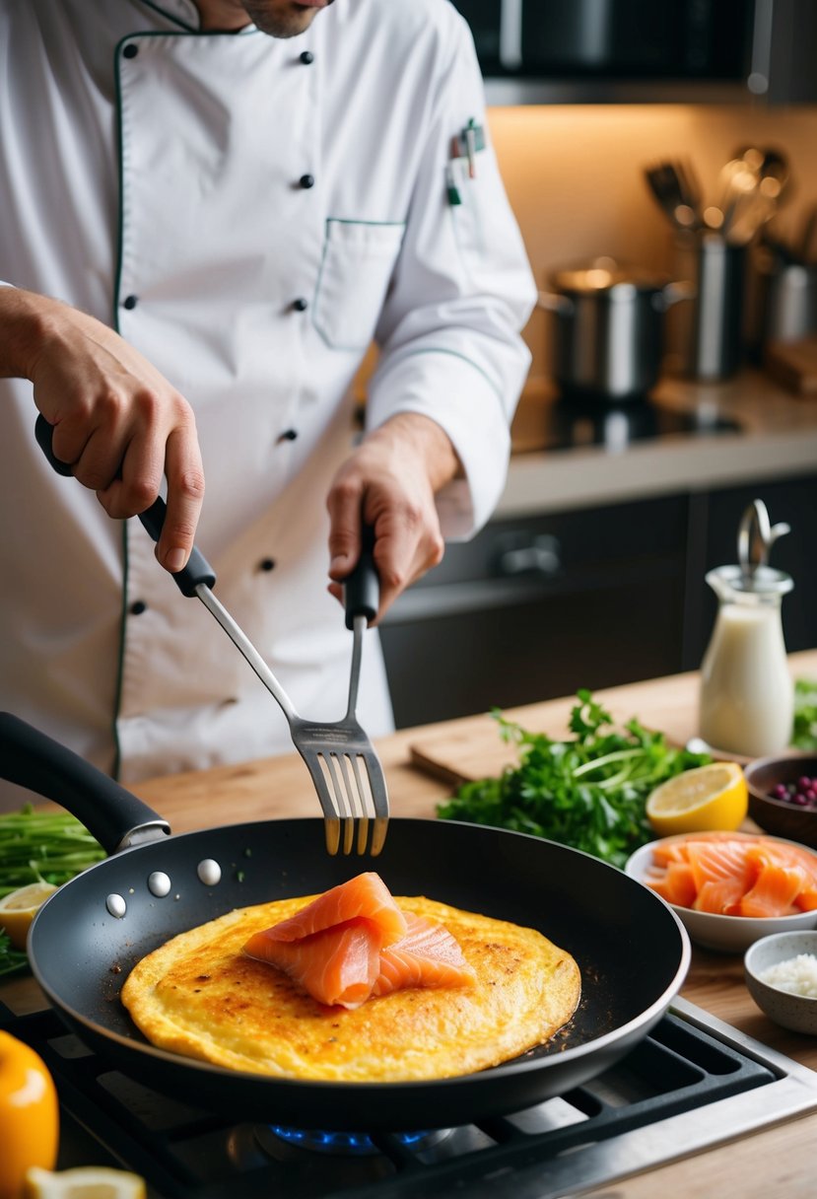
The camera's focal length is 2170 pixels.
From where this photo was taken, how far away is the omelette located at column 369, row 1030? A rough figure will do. That's 108 cm.
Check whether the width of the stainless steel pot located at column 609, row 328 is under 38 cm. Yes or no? Yes
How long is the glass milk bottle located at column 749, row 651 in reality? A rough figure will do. Around 18 cm, longest side.
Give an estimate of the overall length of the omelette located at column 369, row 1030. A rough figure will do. Best guess, 23 cm.
